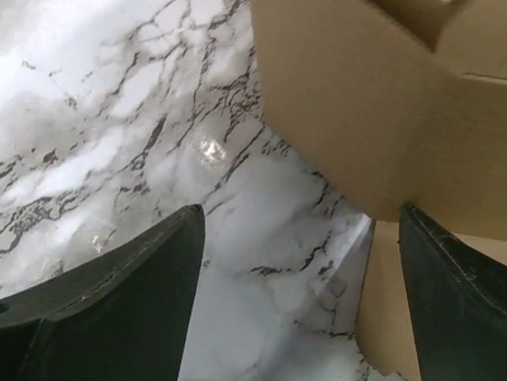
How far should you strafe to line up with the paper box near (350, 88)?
Right 0.5 inches
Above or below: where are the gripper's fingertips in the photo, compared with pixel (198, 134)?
Below
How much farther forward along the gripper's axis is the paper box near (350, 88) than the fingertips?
0.2 inches
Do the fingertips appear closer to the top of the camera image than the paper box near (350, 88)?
No
